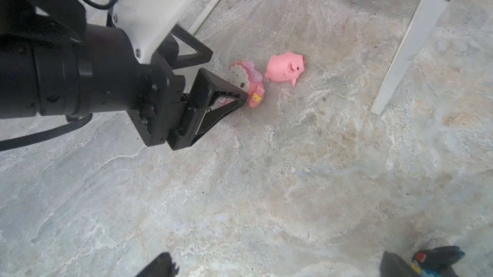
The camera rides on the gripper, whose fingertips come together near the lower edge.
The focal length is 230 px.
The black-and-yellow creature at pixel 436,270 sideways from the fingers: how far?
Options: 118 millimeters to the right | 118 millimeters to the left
118 millimeters to the right
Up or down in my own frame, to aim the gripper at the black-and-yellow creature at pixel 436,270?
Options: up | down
down
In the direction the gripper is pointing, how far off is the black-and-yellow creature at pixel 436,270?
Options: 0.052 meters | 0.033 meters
0.052 meters
